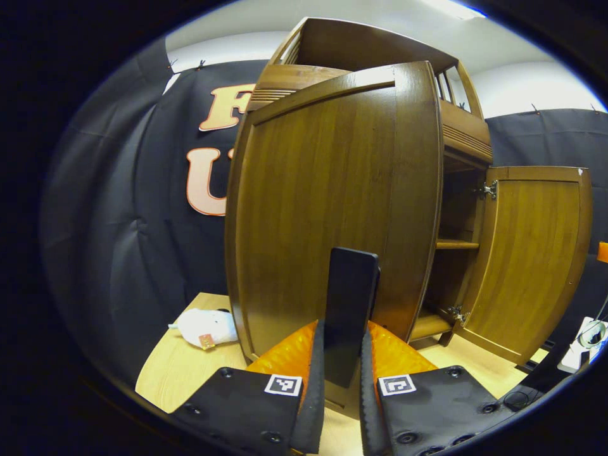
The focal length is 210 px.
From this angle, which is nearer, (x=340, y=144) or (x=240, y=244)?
(x=340, y=144)

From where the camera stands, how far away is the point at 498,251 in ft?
0.98

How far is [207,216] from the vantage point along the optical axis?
0.82m

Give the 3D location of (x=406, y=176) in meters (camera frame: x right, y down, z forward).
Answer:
(0.071, -0.042, 0.126)

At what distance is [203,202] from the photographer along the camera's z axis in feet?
2.61

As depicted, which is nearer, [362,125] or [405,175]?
[405,175]

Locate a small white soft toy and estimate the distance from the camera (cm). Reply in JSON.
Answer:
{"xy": [208, 327], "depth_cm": 44.4}

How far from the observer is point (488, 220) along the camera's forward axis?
327mm

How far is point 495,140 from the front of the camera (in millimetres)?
822

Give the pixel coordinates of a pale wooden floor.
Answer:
(189,373)

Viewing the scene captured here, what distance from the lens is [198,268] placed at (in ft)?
2.85

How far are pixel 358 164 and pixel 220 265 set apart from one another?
0.87 m

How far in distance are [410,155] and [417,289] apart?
0.11m

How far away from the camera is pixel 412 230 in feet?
0.40

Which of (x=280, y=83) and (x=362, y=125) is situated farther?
(x=280, y=83)

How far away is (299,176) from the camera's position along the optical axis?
20.9 centimetres

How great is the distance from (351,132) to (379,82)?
66 millimetres

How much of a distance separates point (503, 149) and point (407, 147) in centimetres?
162.0

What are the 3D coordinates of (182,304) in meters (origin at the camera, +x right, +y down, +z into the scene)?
(-0.670, 0.446, 0.866)
